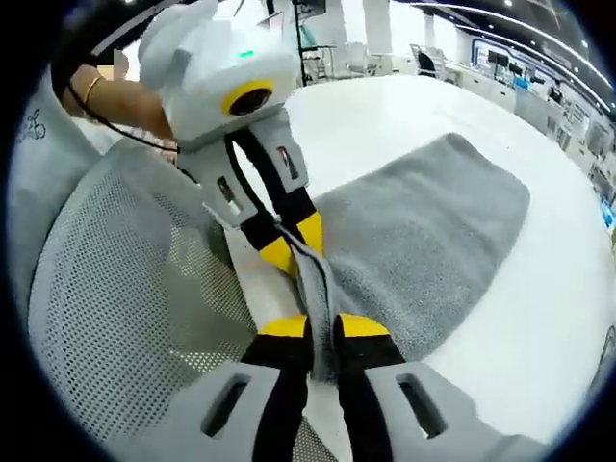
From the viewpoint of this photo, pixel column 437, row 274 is 14.6cm away.
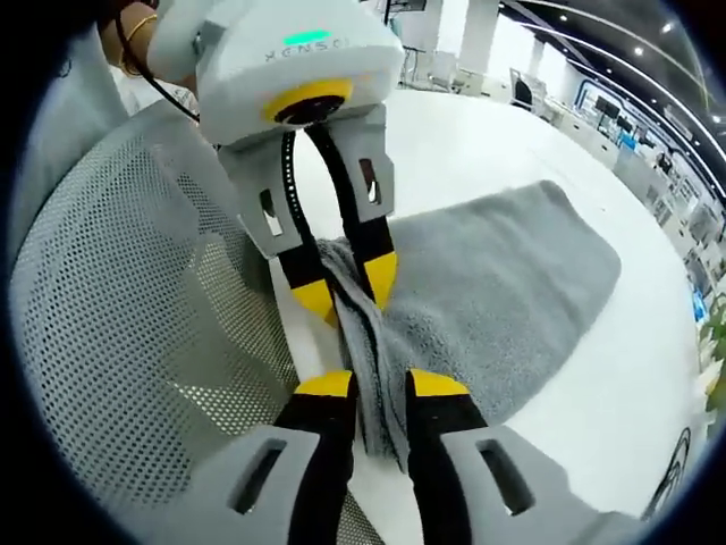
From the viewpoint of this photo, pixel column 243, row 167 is 9.4cm away.
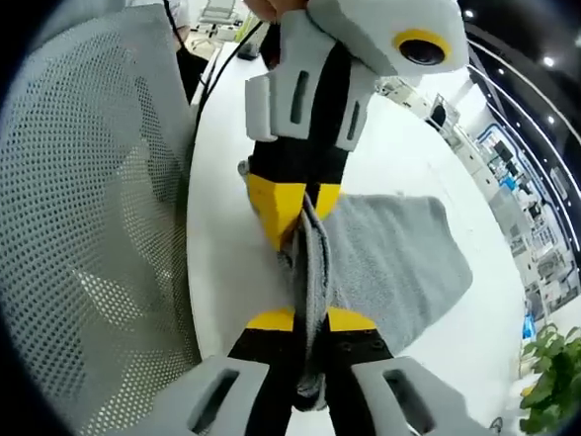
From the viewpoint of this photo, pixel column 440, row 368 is 16.3cm away.
